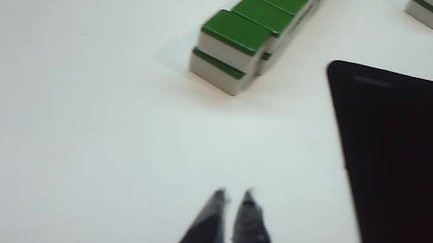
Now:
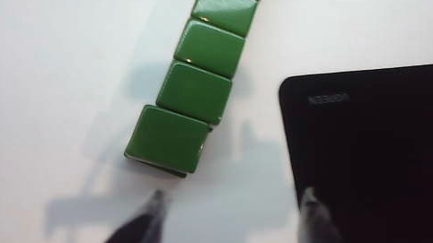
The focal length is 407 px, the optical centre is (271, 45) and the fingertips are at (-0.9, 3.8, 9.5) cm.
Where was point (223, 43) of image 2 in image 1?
out of view
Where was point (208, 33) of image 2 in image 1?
out of view
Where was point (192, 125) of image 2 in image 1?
[258, 29]
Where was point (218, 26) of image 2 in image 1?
out of view
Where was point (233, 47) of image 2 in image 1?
[296, 1]
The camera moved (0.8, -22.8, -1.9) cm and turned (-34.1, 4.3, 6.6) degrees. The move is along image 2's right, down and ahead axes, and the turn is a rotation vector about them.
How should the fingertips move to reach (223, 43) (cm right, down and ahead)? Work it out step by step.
Match in image 1: out of view, so can't triangulate
Depth: about 28.5 cm
Right of the camera = (x - centre x) * depth / focal length = (223 - 271) * 28.5 / 407 = -3.4 cm
Down from the camera = (y - centre y) * depth / focal length = (43 - 45) * 28.5 / 407 = -0.1 cm
Offset = (right, down, depth) - fingertips = (-3.4, -0.1, 28.5) - (-0.9, 3.8, 9.5) = (-2.5, -3.9, 19.0) cm
Would closing now pinch that exact spot? no
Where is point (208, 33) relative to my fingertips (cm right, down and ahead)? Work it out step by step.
Match in image 1: out of view, so can't triangulate
Depth: about 28.5 cm
Right of the camera = (x - centre x) * depth / focal length = (208 - 271) * 28.5 / 407 = -4.4 cm
Down from the camera = (y - centre y) * depth / focal length = (33 - 45) * 28.5 / 407 = -0.8 cm
Offset = (right, down, depth) - fingertips = (-4.4, -0.8, 28.5) - (-0.9, 3.8, 9.5) = (-3.5, -4.6, 19.0) cm
Would closing now pinch that exact spot? no
